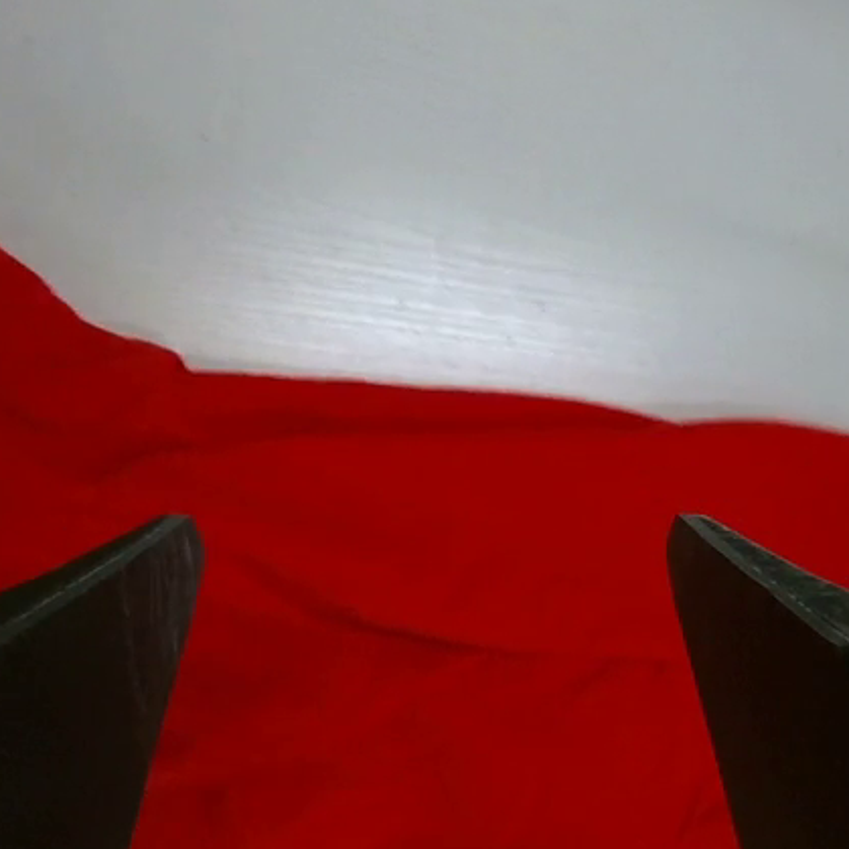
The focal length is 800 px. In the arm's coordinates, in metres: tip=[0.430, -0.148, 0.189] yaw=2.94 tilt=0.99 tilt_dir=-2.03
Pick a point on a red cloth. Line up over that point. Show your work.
Red cloth: pixel (436, 718)
Spot straight below the gripper: (290, 509)
Gap right in the image ≈ 0.061 m
Gap up in the image ≈ -0.089 m
Image right, in the arm's axes = (cos(yaw), sin(yaw)) = (cos(2.94), sin(2.94)) = (-0.980, 0.200)
Image up, in the arm's axes = (-sin(yaw), cos(yaw)) = (-0.200, -0.980)
Move = gap right × image right + gap up × image up = 0.061 × (-0.980, 0.200) + (-0.089) × (-0.200, -0.980) = (-0.042, 0.099) m
Goal = tip + move = (0.430, -0.148) + (-0.042, 0.099) = (0.388, -0.049) m
Length of the move = √((-0.042)² + 0.099²) = 0.108 m
Lined up before moving (within 0.02 m)? 0.108 ≥ 0.02, so no
